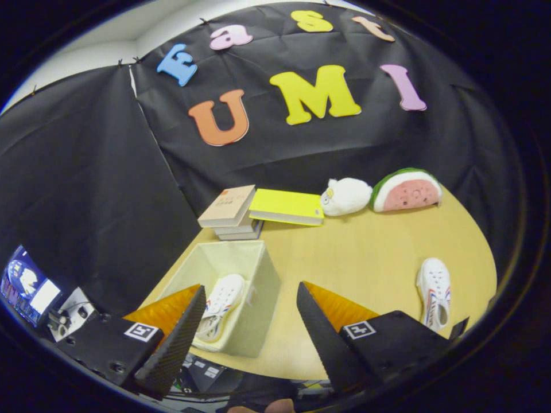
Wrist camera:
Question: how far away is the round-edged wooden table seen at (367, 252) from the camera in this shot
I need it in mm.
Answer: 431 millimeters from the camera.

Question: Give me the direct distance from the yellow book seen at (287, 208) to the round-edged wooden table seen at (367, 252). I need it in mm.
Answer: Roughly 329 millimeters.

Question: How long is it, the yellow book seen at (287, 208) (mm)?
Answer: Looks like 267 millimeters.

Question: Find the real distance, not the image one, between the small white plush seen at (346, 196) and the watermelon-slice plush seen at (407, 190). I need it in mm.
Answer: Estimated: 231 millimeters.

